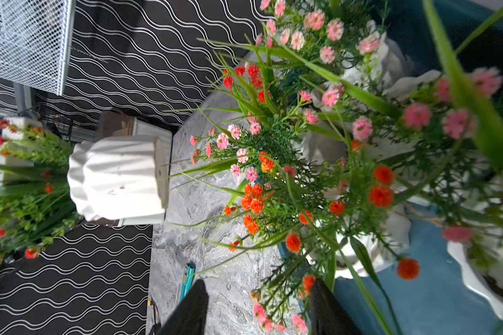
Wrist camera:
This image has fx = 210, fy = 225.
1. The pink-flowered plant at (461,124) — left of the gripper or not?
No.
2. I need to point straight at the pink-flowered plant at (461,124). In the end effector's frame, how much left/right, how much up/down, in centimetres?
You'd move 7.5cm right and 6.7cm up.
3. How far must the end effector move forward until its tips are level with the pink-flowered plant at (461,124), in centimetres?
1.7cm more.
